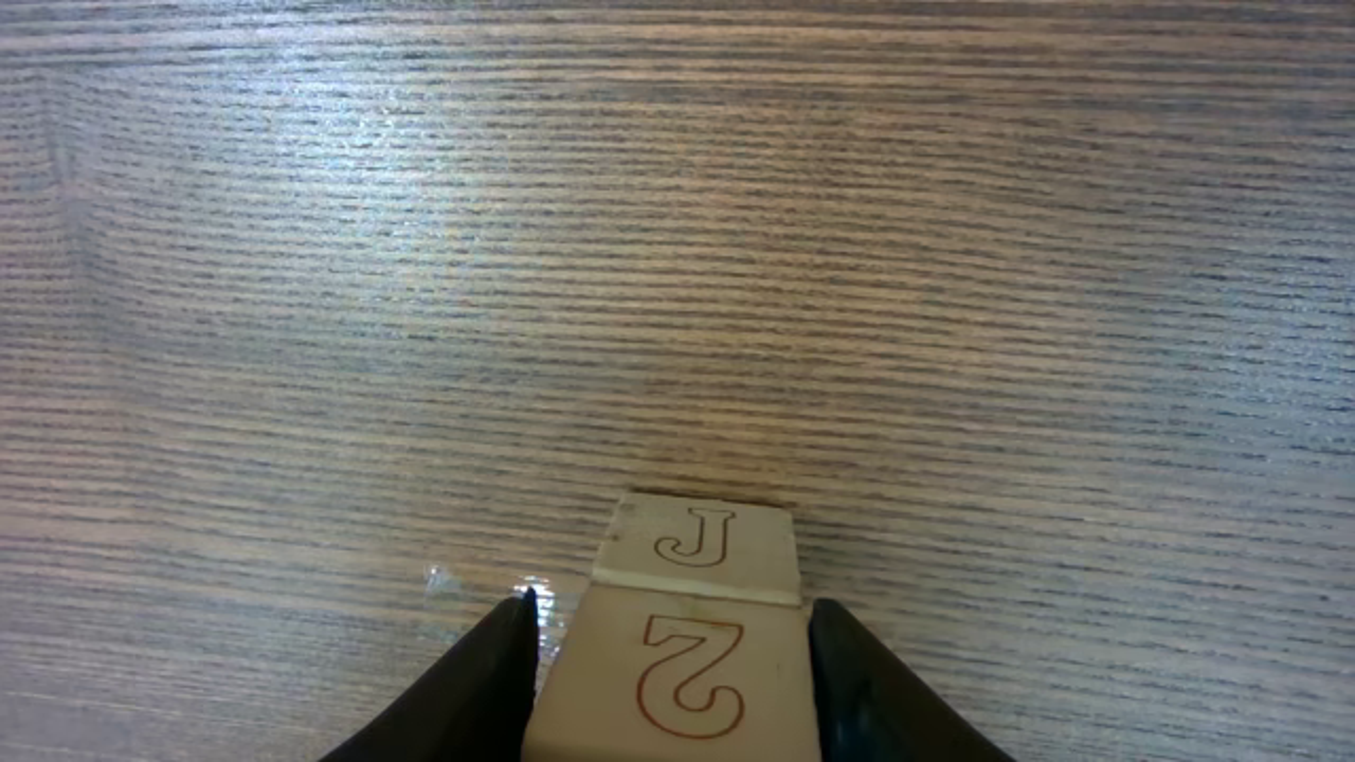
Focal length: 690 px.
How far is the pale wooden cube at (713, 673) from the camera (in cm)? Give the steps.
Actual size ~ 3.0 cm
Edge pixels: (551, 673), (809, 673)
Size in pixels = 809 - 551 = 258 px
Distance = focal length * actual size / size in pixels = 690 * 3.0 / 258 = 8.0 cm
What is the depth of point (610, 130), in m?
0.11
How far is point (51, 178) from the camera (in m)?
0.12
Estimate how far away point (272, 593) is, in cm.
14.1
